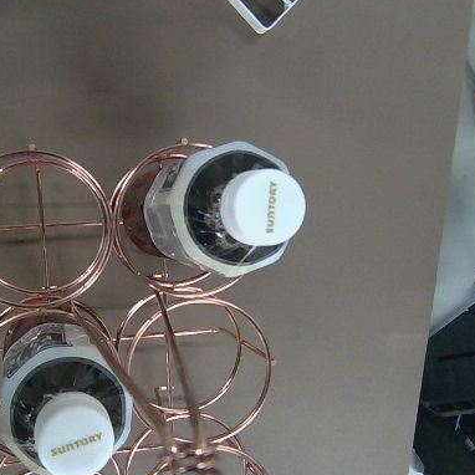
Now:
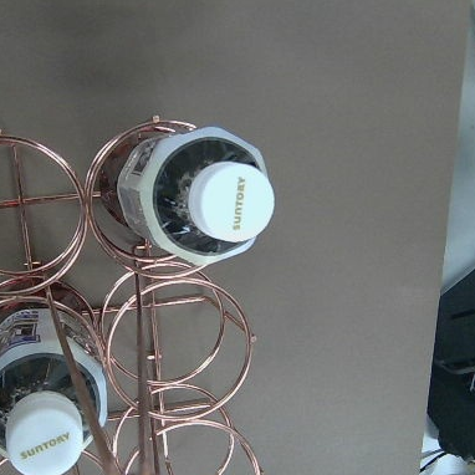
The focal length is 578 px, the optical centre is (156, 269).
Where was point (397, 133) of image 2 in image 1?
[392, 185]
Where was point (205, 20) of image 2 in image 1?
[216, 75]
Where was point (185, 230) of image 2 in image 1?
moved
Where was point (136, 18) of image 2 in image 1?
[150, 70]
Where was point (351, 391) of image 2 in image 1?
[341, 427]
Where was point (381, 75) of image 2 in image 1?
[379, 130]
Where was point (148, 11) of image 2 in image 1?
[162, 65]
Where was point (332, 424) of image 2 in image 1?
[322, 459]
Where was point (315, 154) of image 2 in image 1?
[314, 203]
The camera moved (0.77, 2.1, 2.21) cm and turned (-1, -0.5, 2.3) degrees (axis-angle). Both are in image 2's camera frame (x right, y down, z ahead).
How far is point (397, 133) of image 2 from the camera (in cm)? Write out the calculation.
Same point in image 1: (392, 185)
Lens distortion: small
Without the rotation = (392, 185) rotated by (1, 0.5, -2.3) degrees = (395, 165)
Disparity in y = 165 − 133 = 32 px
Pixels from centre = 165 − 269 = -104 px
Depth = (focal length × move down − pixels from centre × move ahead) ÷ disparity = (578 × 2.1 − (-104) × 2.21) ÷ 32 = (1213.8 − (-229.84)) ÷ 32 = 1443.64 ÷ 32 = 45.1 cm
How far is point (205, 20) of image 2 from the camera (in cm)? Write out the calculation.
Same point in image 1: (216, 75)
Lens distortion: small
Without the rotation = (216, 75) rotated by (1, 0.5, -2.3) degrees = (213, 61)
Disparity in y = 61 − 20 = 41 px
Pixels from centre = 61 − 269 = -208 px
Depth = (focal length × move down − pixels from centre × move ahead) ÷ disparity = (578 × 2.1 − (-208) × 2.21) ÷ 41 = (1213.8 − (-459.68)) ÷ 41 = 1673.48 ÷ 41 = 40.8 cm
